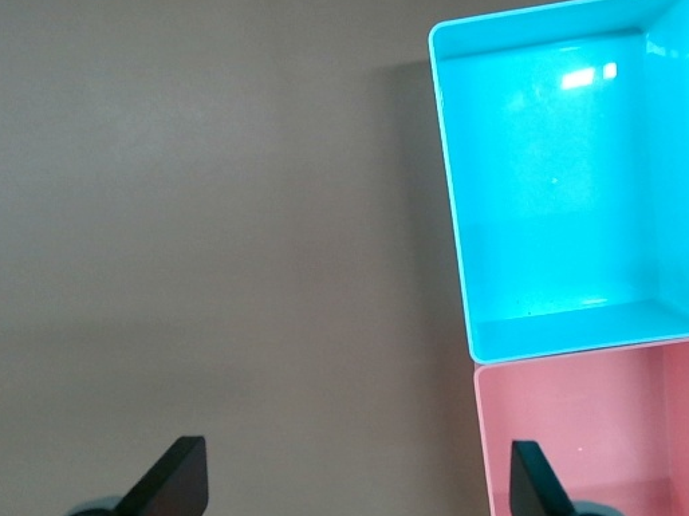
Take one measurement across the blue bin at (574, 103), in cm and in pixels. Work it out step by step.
Physical size ~ 31.1 cm
Opposite edges: (563, 3), (609, 346)
Size in the image = sqrt((609 - 563)**2 + (346 - 3)**2) = 346 px
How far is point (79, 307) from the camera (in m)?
0.595
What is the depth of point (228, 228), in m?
0.575
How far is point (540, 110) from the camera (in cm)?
54.6
